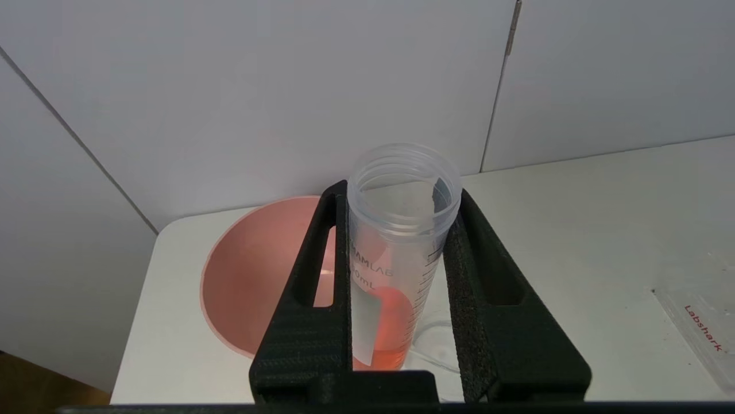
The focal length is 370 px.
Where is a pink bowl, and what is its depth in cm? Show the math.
Location: (246, 272)
Edges: (219, 337), (275, 202)
Apparent size = sqrt((275 - 219)^2 + (337 - 202)^2) = 146 px
Physical size: about 12.7 cm
Distance from the camera = focal length * physical size / apparent size = 370 * 12.7 / 146 = 32.2 cm
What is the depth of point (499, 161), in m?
0.44
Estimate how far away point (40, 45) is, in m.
0.28
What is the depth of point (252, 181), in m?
0.41
